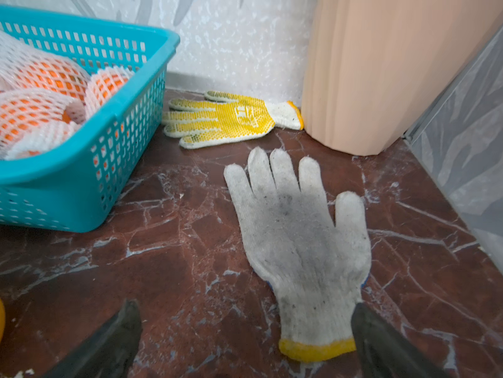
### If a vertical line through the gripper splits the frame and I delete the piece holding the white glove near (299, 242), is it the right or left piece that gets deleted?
Right

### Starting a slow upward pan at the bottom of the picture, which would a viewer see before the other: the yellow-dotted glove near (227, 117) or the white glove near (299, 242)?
The white glove

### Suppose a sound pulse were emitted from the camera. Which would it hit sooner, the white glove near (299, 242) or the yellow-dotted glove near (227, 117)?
The white glove

